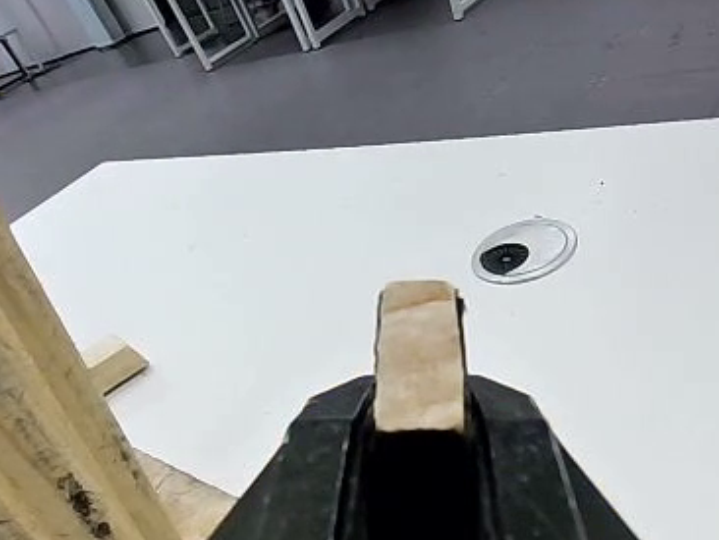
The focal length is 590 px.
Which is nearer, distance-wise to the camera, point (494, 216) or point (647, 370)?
point (647, 370)

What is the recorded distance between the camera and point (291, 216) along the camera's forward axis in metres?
0.482

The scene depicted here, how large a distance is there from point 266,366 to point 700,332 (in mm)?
221

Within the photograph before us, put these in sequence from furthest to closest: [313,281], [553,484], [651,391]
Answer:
[313,281] → [651,391] → [553,484]

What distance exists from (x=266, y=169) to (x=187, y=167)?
5.41 inches

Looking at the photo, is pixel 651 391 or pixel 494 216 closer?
pixel 651 391

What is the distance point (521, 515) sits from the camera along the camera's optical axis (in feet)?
0.196

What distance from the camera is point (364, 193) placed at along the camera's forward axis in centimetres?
46.6

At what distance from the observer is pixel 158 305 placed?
450 mm

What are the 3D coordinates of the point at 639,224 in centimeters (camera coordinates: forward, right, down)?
(30.6, 14.7, -2.4)

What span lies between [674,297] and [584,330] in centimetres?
4.2

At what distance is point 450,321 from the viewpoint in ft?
0.308

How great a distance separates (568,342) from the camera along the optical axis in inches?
10.19

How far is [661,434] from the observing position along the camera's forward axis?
0.664 feet

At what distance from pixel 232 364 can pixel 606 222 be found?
22.5cm

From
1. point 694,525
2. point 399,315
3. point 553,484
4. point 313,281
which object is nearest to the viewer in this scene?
point 553,484

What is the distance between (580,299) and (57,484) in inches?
8.90

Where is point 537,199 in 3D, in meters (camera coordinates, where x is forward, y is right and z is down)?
(0.364, 0.109, -0.043)

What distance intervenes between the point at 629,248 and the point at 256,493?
0.274 meters

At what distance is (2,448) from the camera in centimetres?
13.2

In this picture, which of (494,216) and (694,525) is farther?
(494,216)

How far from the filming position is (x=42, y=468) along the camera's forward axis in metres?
0.138

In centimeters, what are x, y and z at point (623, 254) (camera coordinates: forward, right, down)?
(29.2, 13.3, -0.8)
